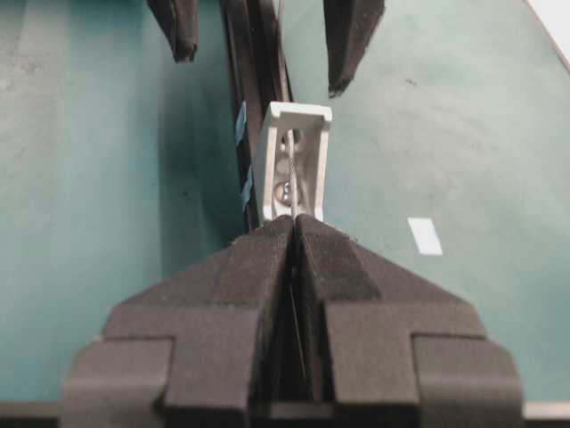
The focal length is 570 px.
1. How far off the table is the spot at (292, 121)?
59 millimeters
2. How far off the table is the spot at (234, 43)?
33 millimeters
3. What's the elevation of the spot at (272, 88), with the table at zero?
34 millimeters
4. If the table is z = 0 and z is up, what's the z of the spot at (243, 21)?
33 millimeters
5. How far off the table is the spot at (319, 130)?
58 millimeters
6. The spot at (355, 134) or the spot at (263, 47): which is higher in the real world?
The spot at (263, 47)
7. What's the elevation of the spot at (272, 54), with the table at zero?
35 millimeters
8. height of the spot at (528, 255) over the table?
0 millimeters
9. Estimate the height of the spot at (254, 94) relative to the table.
36 millimeters
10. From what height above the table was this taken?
175 millimeters
